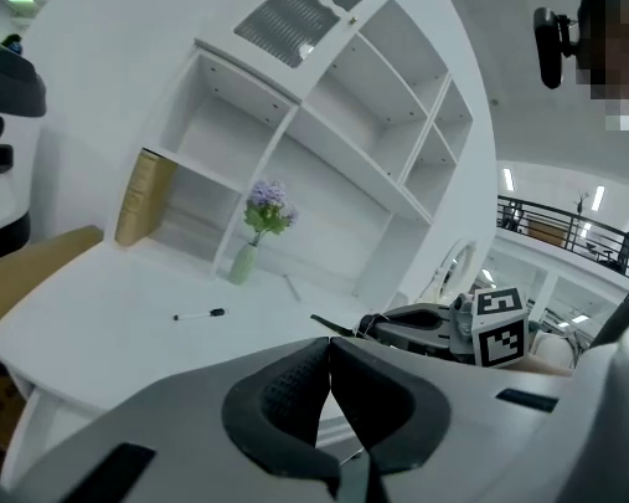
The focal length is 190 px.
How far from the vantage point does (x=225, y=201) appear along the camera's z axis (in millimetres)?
636

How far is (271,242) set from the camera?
2.484 feet

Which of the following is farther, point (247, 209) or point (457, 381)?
point (247, 209)

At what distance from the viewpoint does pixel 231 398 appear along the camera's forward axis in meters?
0.05

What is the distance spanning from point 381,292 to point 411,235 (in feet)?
1.04

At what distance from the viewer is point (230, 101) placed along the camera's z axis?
1.640 ft

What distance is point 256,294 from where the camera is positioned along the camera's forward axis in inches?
21.34

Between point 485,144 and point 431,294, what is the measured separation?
4.870ft

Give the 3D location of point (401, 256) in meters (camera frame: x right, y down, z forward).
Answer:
(0.417, 0.025, 0.840)

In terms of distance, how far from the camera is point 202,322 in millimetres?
330

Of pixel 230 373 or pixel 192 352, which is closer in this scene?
pixel 230 373

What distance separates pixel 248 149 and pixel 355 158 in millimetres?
375

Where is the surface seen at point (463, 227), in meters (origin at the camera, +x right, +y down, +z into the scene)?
(1.317, -0.208, 1.360)

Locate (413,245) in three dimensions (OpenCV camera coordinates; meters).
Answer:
(0.463, -0.028, 0.801)

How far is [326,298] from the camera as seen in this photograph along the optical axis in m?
0.80

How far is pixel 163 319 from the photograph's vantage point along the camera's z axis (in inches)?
10.84

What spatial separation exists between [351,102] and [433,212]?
61.7 centimetres

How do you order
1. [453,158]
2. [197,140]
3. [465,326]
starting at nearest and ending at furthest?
1. [465,326]
2. [197,140]
3. [453,158]

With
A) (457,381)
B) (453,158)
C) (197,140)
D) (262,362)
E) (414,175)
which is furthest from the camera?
(414,175)

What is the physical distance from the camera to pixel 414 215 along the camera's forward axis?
762 millimetres

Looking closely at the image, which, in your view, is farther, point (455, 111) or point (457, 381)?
point (455, 111)

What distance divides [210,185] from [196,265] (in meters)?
0.29

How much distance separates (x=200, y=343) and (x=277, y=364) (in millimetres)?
301
